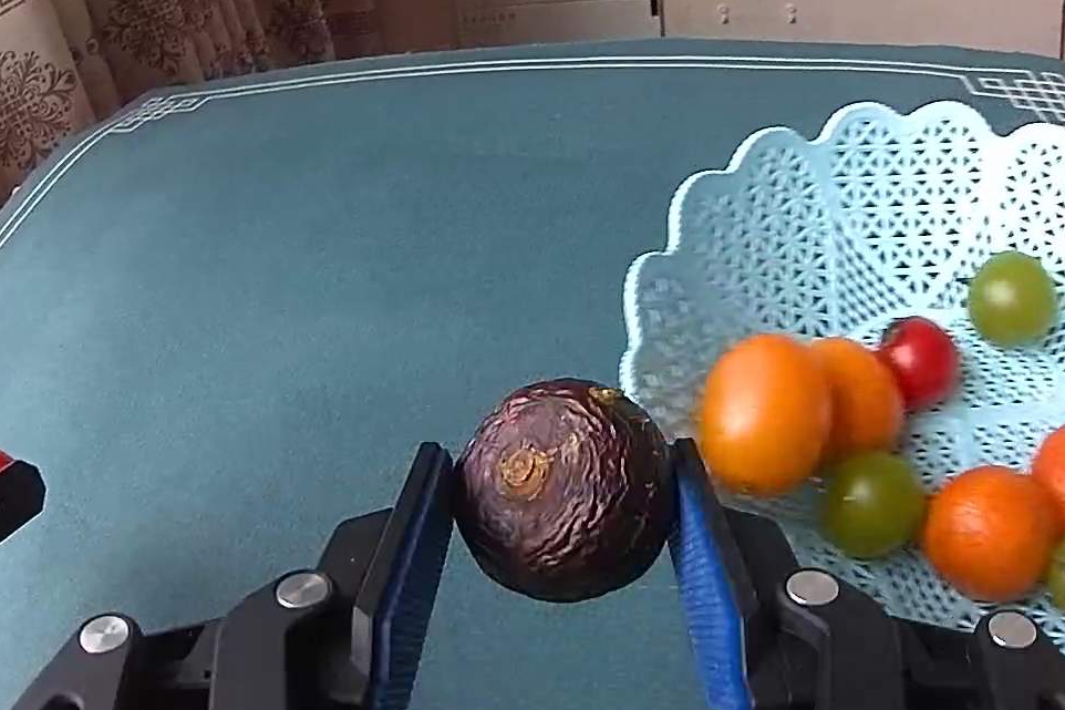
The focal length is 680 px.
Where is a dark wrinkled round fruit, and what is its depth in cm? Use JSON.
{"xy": [566, 512], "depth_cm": 10.1}
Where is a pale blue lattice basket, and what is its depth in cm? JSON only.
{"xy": [855, 227], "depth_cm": 24.0}
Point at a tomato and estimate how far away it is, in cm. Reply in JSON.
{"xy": [917, 351], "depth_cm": 18.8}
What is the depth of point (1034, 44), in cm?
116.9
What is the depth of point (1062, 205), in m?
0.209
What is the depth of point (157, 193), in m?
0.376
